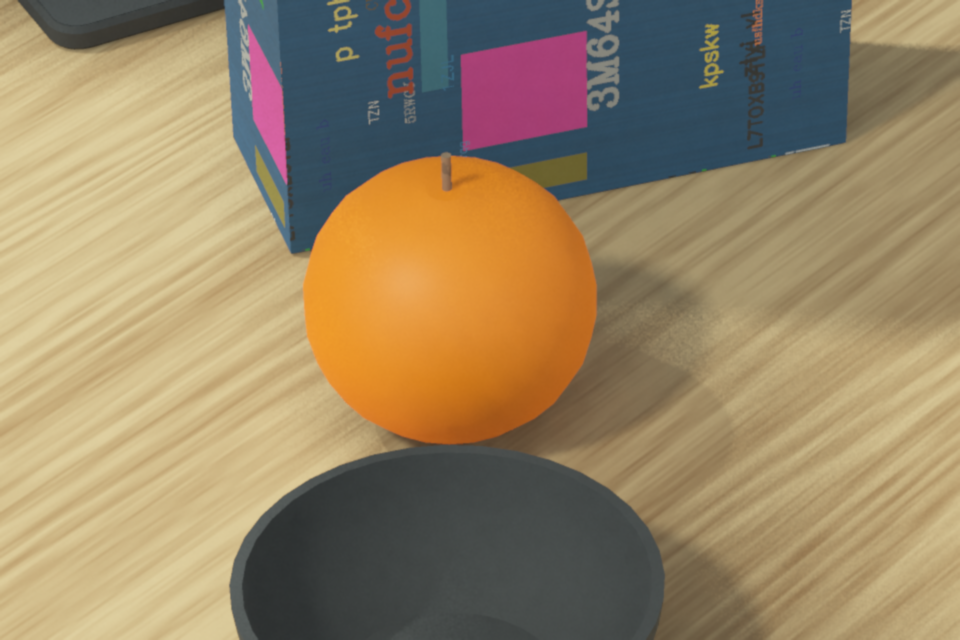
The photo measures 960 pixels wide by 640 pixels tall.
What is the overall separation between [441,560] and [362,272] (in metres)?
0.076

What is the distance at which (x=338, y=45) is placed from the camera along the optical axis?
1115 mm

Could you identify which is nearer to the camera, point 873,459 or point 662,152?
point 873,459

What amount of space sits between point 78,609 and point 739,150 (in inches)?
10.09

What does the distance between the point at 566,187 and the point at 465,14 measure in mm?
69

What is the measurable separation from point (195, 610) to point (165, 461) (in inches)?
2.38

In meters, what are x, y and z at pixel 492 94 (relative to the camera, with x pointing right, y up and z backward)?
(0.003, 0.062, -1.140)

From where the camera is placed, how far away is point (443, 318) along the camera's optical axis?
1036 mm

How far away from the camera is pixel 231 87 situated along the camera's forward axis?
3.884 feet

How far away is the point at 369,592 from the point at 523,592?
38mm

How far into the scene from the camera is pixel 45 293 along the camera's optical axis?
113.8cm

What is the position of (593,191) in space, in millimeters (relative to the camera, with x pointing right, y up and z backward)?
(32, 36, -1170)

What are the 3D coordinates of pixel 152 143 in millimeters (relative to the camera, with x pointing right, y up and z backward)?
(-94, 51, -1196)

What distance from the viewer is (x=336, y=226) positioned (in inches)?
41.69

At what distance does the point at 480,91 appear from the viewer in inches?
44.81

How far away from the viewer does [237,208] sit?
1.169 m

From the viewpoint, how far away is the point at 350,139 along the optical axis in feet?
3.719

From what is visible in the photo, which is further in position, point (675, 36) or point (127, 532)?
point (675, 36)

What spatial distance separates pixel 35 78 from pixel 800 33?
229 mm

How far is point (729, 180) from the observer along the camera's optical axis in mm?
1176

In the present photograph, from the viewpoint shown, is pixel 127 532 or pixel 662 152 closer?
pixel 127 532
